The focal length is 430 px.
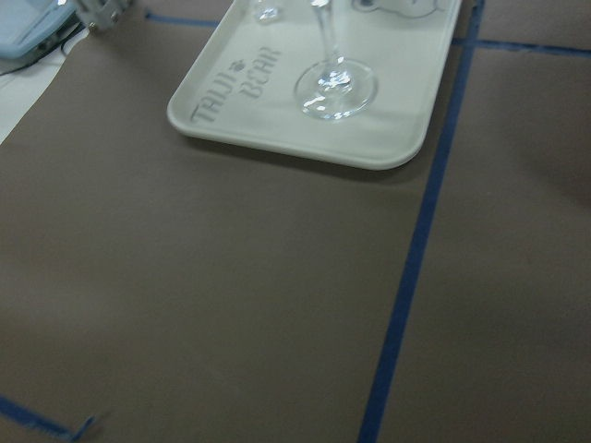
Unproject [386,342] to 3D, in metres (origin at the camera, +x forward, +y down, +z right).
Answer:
(0.263, 0.073, 0.055)

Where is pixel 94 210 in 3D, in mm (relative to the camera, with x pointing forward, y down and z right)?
(354, -11, -166)

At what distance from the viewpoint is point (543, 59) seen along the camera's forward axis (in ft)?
1.132

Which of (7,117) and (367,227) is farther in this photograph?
(7,117)

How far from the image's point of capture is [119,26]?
488mm

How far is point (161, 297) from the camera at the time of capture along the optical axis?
30.3 cm

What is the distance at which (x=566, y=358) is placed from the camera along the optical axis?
0.239 m

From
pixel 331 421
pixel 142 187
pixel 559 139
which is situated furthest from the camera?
pixel 142 187

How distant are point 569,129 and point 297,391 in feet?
0.859

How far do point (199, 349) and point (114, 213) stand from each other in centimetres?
14.1

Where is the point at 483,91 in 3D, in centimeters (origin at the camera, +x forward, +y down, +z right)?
(33.7, -10.4, 14.7)

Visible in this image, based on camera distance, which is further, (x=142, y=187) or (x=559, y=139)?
(x=142, y=187)

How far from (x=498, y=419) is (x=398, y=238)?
12.0cm

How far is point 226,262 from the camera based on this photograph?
0.308m

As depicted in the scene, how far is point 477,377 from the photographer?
0.796 feet

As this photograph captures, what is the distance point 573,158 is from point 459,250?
107mm

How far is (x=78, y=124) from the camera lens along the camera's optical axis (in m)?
0.413

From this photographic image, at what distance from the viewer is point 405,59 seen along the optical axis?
14.52 inches

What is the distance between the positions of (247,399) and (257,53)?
1.019ft

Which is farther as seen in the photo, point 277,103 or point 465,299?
point 277,103

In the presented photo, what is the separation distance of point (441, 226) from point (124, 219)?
24.2 cm

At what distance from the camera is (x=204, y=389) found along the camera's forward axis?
0.876ft

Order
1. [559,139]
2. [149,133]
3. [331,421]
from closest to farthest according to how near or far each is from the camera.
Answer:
[331,421], [559,139], [149,133]
